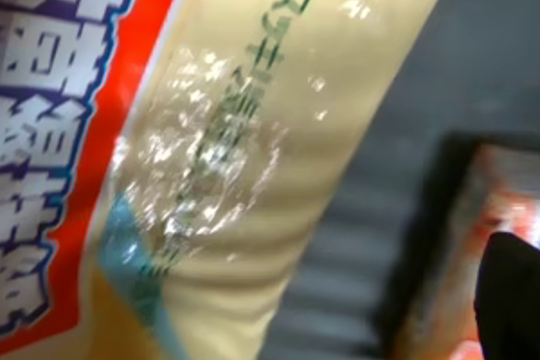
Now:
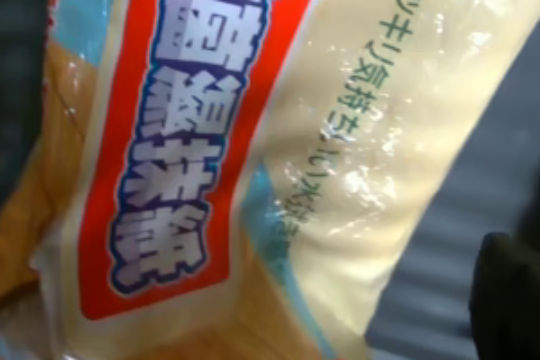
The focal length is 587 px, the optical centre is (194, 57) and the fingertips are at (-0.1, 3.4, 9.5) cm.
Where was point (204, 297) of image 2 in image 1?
[47, 349]
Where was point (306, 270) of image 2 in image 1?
[180, 309]
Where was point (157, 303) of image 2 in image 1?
out of view
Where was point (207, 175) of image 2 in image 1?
[49, 211]
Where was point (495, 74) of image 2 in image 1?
[375, 97]
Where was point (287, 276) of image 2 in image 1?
[156, 316]
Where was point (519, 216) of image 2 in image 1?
[406, 228]
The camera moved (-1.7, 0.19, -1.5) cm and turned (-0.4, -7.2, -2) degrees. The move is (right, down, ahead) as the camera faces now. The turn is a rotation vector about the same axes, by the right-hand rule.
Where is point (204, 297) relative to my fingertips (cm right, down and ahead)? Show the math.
In image 1: (47, 349)
Lens distortion: small
Without the rotation = (47, 349) rotated by (0.4, 7.2, 2) degrees = (114, 333)
Shift in x = 114 - 204 = -90 px
Pixels from centre = 114 - 194 = -80 px
Depth = (focal length * move right - pixels from centre * move ahead) / shift = (587 * (-1.7) - (-80) * (-1.5)) / (-90) = (-997.9 - 120) / (-90) = -1117.9 / (-90) = 12.4 cm
Right of the camera = (x - centre x) * depth / focal length = (204 - 194) * 12.4 / 587 = 0.2 cm
Down from the camera = (y - centre y) * depth / focal length = (297 - 57) * 12.4 / 587 = 5.1 cm
From the fingertips = (right, down, depth) - fingertips = (0.2, 5.1, 12.4) - (-0.1, 3.4, 9.5) = (0.3, 1.7, 2.9) cm
Between the fingers? no
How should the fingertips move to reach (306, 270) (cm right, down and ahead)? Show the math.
In image 1: (180, 309)
Lens distortion: small
Without the rotation = (180, 309) rotated by (0.4, 7.2, 2) degrees = (245, 306)
Shift in x = 245 - 306 = -61 px
Pixels from centre = 245 - 194 = 51 px
Depth = (focal length * move right - pixels from centre * move ahead) / shift = (587 * (-1.7) - 51 * (-1.5)) / (-61) = (-997.9 - (-76.5)) / (-61) = -921.4 / (-61) = 15.1 cm
Right of the camera = (x - centre x) * depth / focal length = (306 - 194) * 15.1 / 587 = 2.9 cm
Down from the camera = (y - centre y) * depth / focal length = (270 - 57) * 15.1 / 587 = 5.5 cm
From the fingertips = (right, down, depth) - fingertips = (2.9, 5.5, 15.1) - (-0.1, 3.4, 9.5) = (3.0, 2.1, 5.6) cm
Between the fingers? no
